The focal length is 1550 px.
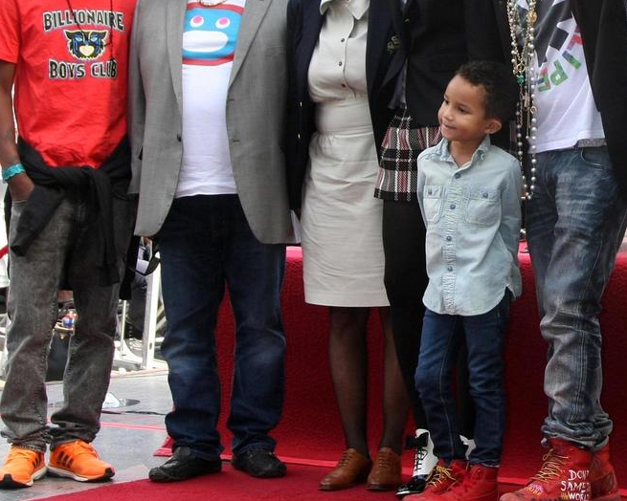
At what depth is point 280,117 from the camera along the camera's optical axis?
526cm

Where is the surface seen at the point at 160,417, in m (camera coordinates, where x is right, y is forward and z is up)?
(-0.69, 7.00, -0.75)

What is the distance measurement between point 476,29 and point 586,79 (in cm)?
39

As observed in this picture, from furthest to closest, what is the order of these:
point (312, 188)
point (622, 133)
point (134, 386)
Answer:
1. point (134, 386)
2. point (312, 188)
3. point (622, 133)

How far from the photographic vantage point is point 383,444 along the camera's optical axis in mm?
5132

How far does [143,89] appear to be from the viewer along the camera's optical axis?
534cm

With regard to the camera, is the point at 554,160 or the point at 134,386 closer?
the point at 554,160

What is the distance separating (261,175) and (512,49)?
100 centimetres

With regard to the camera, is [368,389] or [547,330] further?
[368,389]

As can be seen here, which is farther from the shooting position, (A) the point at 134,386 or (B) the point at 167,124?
(A) the point at 134,386

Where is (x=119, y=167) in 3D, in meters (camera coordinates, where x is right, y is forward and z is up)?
(-0.67, 5.40, 0.29)

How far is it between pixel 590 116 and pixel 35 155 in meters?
1.92

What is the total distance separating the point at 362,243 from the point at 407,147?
1.24ft

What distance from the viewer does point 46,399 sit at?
5.49 metres

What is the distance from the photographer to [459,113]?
182 inches

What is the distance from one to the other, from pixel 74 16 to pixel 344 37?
38.4 inches

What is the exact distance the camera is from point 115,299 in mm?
5459

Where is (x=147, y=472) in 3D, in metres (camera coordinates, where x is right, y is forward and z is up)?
(-0.59, 5.61, -0.80)

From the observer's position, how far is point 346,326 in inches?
203

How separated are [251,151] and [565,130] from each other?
1145mm

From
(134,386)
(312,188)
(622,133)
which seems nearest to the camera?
(622,133)

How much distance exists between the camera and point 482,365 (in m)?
4.66

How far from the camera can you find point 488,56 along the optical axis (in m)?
4.68
